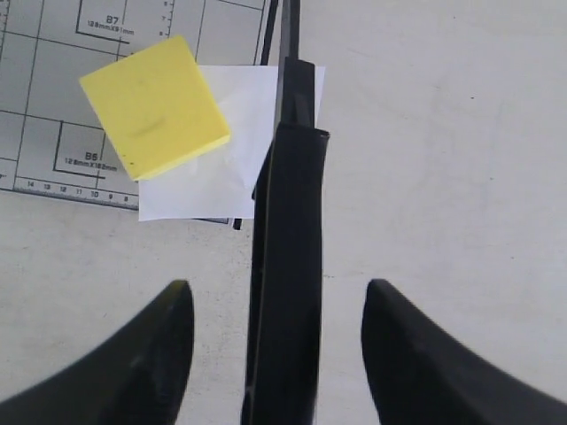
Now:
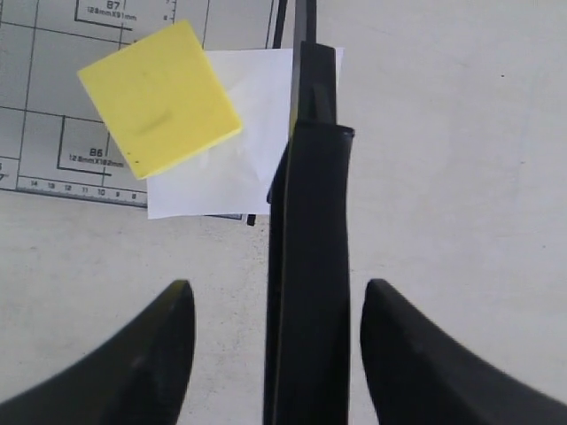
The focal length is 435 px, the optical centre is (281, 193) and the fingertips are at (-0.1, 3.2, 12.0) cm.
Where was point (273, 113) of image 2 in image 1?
[259, 125]
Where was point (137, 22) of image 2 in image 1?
[135, 36]
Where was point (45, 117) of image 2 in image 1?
[44, 122]
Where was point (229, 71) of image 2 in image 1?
[219, 84]
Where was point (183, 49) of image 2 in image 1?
[178, 62]
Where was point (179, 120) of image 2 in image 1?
[172, 127]
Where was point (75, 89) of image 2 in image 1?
[74, 96]
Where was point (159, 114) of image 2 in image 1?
[153, 120]
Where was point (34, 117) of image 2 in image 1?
[34, 121]
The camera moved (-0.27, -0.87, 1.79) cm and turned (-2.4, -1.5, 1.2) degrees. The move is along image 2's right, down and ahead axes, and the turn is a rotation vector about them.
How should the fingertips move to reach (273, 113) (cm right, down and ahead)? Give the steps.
Match in image 1: (259, 125)
Lens distortion: small
Corrected for the turn = (259, 125) rotated by (2.4, 1.5, -1.2) degrees = (269, 107)
Disparity in y = 107 − 113 = -6 px, too small to triangulate
Depth ≈ 28.3 cm
Right of the camera = (x − centre x) × depth / focal length = (273 − 281) × 28.3 / 435 = -0.5 cm
Down from the camera = (y − centre y) × depth / focal length = (113 − 193) × 28.3 / 435 = -5.2 cm
From the fingertips = (right, down, depth) − fingertips = (-0.5, -5.2, 28.3) − (-0.1, 3.2, 12.0) = (-0.4, -8.4, 16.3) cm
Between the fingers? no
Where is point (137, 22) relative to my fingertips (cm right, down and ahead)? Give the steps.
Match in image 1: (135, 36)
Lens distortion: small
Corrected for the turn = (135, 36) rotated by (2.4, 1.5, -1.2) degrees = (142, 20)
Disparity in x = 142 − 137 = 5 px, too small to triangulate
Depth ≈ 27.4 cm
Right of the camera = (x − centre x) × depth / focal length = (137 − 281) × 27.4 / 435 = -9.1 cm
Down from the camera = (y − centre y) × depth / focal length = (22 − 193) × 27.4 / 435 = -10.8 cm
From the fingertips = (right, down, depth) − fingertips = (-9.1, -10.8, 27.4) − (-0.1, 3.2, 12.0) = (-9.0, -14.0, 15.4) cm
Between the fingers? no
